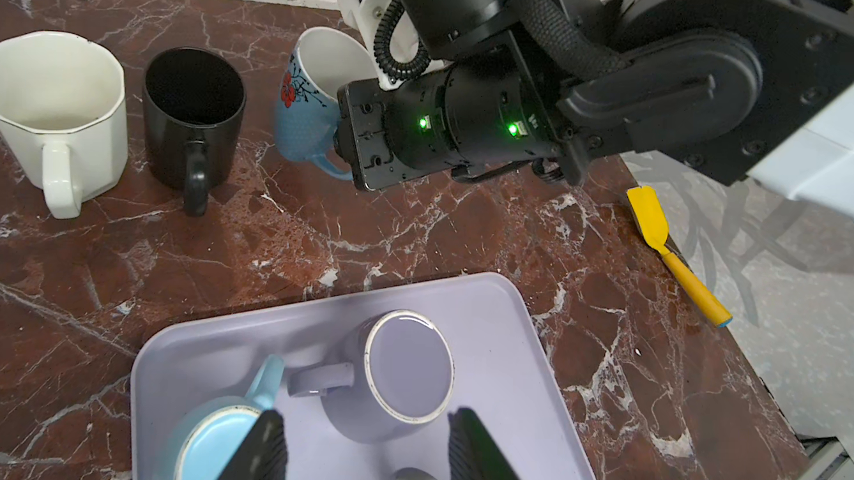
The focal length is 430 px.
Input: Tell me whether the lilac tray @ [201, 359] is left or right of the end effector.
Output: left
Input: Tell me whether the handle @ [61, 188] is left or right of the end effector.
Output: left
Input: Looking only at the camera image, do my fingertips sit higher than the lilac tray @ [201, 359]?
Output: no
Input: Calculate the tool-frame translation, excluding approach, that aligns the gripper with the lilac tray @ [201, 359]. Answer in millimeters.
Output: left 129 mm; down 178 mm
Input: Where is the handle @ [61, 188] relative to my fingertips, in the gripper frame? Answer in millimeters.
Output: left 192 mm; down 35 mm; forward 186 mm
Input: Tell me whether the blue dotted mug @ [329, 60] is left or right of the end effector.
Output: left
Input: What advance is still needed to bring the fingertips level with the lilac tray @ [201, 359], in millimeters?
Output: 189 mm
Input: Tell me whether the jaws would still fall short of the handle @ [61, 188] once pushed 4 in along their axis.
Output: yes
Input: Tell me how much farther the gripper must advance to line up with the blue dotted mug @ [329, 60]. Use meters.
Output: 0.340 m
